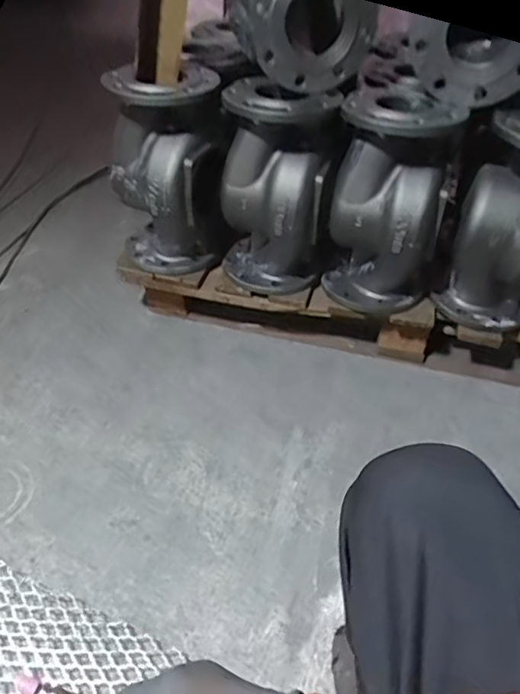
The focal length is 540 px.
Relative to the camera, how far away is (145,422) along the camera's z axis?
1.075 meters

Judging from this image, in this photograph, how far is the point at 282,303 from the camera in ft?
3.816

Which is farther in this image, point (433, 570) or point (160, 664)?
point (160, 664)

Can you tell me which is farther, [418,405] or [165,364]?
[165,364]

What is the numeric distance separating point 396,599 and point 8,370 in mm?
1035

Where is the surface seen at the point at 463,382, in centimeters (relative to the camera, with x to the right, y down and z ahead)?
(44.1, 7.7, 117.2)

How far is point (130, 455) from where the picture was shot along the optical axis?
3.328 feet

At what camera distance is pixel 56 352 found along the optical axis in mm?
1226

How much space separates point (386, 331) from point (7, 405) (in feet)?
2.661

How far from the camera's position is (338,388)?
112.8 cm

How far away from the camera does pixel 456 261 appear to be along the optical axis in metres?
1.061

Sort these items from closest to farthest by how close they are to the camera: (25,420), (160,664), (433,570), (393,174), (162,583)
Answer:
1. (433,570)
2. (160,664)
3. (162,583)
4. (393,174)
5. (25,420)

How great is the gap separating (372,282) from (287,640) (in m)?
0.727

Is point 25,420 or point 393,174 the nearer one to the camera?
point 393,174

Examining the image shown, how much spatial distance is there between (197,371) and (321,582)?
1.750 feet

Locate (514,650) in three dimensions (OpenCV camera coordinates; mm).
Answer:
(174, 208, 369)

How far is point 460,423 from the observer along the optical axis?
104.7 cm

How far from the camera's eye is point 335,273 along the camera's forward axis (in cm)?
116.9

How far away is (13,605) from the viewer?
30.41 inches

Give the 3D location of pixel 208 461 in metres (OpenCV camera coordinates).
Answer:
(-0.096, 0.214, 1.008)

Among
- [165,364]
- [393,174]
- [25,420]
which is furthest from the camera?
[165,364]

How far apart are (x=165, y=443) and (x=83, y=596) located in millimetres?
303

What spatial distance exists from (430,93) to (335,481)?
68.4 cm
